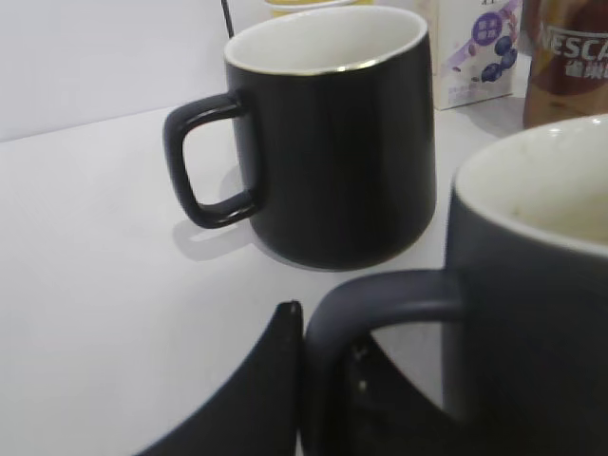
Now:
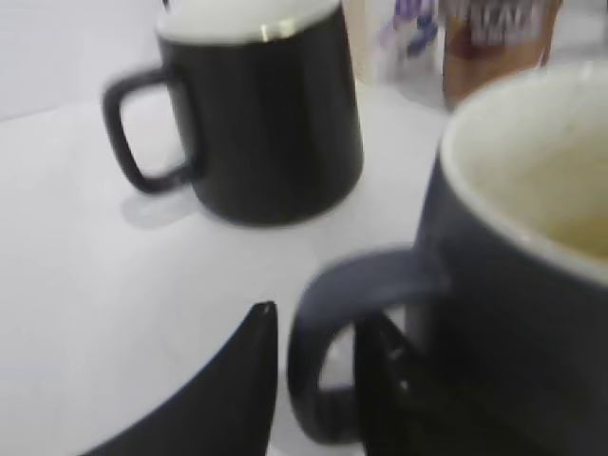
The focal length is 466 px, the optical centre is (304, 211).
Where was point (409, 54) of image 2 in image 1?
[484, 80]
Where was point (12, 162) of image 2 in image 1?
[70, 175]
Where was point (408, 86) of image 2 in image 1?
[481, 115]
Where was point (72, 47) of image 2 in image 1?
[136, 61]
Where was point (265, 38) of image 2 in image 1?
[341, 68]
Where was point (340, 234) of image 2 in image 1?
hidden
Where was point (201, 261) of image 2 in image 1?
[254, 300]
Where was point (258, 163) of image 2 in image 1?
[322, 200]
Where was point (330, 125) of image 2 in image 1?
[403, 162]
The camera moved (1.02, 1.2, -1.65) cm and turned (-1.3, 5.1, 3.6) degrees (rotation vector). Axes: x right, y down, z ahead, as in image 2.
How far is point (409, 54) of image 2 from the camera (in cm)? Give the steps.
Same point in image 1: (484, 80)
Lens distortion: small
Corrected for the turn = (484, 80) rotated by (1.3, -5.1, -3.6) degrees = (430, 63)
Disparity in x = 430 - 409 = 21 px
Pixels from centre = 430 - 304 = 126 px
Depth = (focal length × move right - pixels from centre × move ahead) / disparity = (466 × 1.02 - 126 × (-1.65)) / 21 = (475.32 - (-207.9)) / 21 = 683.22 / 21 = 32.5 cm
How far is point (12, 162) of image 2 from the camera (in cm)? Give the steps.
Same point in image 1: (70, 175)
Lens distortion: small
Corrected for the turn = (70, 175) rotated by (1.3, -5.1, -3.6) degrees = (13, 179)
Disparity in y = 179 - 162 = 17 px
Pixels from centre = 179 - 211 = -32 px
Depth = (focal length × move down - pixels from centre × move ahead) / disparity = (466 × 1.2 - (-32) × (-1.65)) / 17 = (559.2 - 52.8) / 17 = 506.4 / 17 = 29.8 cm
